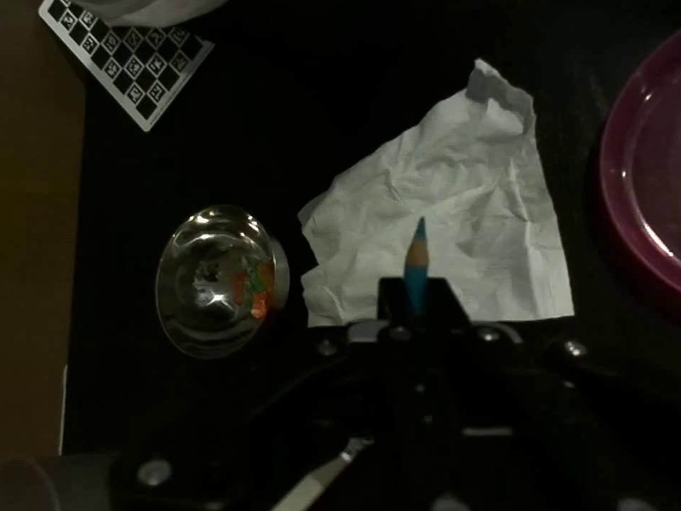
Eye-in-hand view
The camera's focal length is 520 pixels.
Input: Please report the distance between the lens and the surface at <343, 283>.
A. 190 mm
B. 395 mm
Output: B. 395 mm
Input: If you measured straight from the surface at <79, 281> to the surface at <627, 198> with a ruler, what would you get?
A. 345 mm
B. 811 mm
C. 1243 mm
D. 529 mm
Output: D. 529 mm
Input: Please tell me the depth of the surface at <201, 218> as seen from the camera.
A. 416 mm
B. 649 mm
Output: A. 416 mm
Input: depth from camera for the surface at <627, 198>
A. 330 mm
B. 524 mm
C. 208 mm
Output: A. 330 mm
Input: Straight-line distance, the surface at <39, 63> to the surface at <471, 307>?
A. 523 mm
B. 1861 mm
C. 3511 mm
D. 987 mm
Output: A. 523 mm
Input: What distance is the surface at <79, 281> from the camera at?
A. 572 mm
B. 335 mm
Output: A. 572 mm
